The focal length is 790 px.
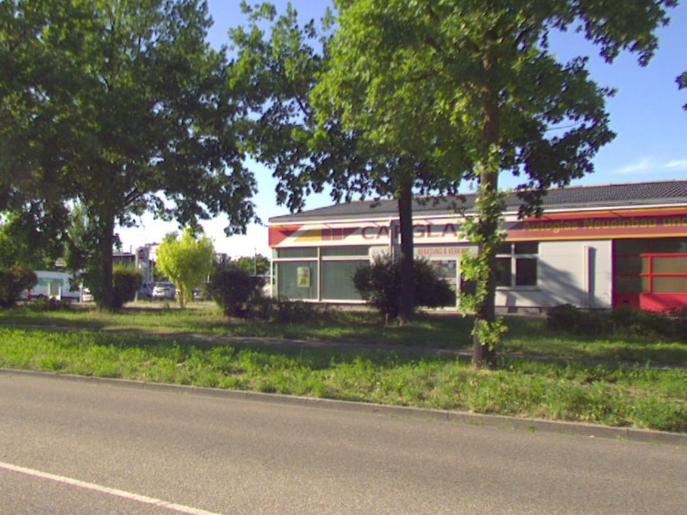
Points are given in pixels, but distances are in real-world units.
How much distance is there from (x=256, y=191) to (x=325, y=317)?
672 centimetres

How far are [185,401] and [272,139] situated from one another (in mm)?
11166

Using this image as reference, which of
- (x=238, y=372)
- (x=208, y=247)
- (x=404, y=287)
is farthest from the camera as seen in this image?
(x=208, y=247)

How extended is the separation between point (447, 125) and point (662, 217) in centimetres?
1921

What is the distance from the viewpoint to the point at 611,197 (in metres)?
32.1

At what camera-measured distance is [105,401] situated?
35.8 ft

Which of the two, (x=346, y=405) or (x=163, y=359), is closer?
(x=346, y=405)

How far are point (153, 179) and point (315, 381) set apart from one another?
15389 mm

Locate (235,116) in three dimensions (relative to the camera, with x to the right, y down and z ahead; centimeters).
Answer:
(-392, -498, 2827)

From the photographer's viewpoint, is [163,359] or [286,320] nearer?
[163,359]

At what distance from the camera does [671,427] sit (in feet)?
31.2

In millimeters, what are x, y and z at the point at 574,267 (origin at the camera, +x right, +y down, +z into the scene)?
(8292, 377, 31376)

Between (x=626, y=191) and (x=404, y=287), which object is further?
(x=626, y=191)

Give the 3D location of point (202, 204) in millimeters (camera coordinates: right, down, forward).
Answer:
(-5126, -1892, 28222)

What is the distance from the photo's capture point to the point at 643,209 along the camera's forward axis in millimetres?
30361

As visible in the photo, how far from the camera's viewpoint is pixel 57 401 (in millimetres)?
10609

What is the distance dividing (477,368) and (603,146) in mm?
9934

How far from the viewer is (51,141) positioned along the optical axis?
1645 cm

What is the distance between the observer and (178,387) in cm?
1227

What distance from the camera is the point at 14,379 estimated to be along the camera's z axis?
13402 millimetres

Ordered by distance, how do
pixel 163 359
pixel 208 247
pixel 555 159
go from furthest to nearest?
1. pixel 208 247
2. pixel 555 159
3. pixel 163 359

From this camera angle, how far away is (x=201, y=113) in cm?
2647

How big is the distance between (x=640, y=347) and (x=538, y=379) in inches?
321
